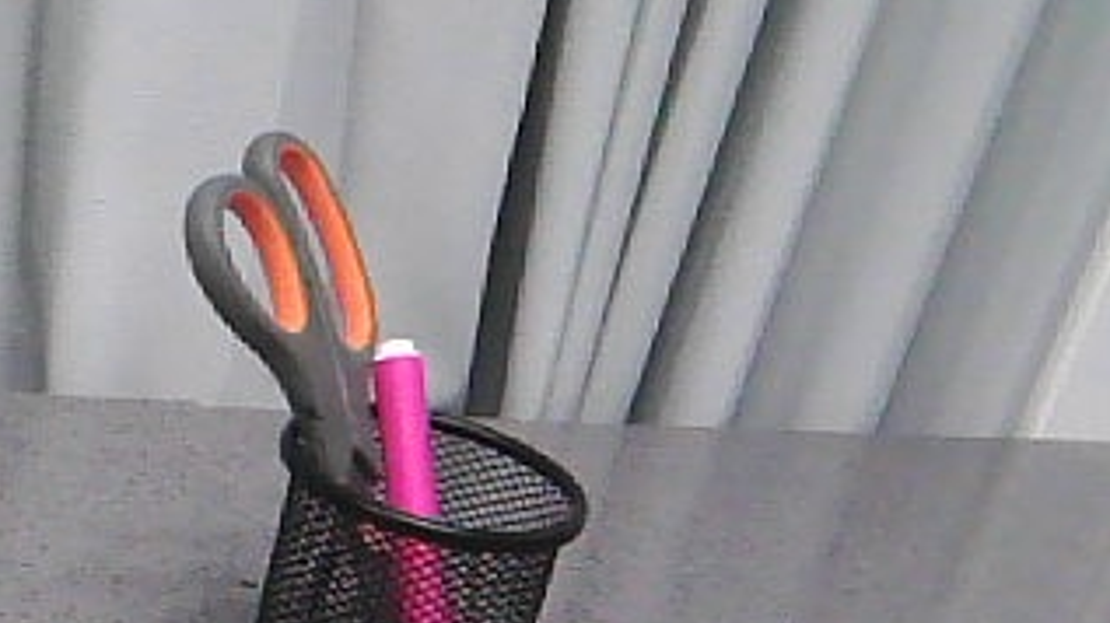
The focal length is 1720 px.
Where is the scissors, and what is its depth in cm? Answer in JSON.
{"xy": [309, 330], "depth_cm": 47.4}
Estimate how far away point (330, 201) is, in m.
0.50
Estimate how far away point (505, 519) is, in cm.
49.9
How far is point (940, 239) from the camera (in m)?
0.94
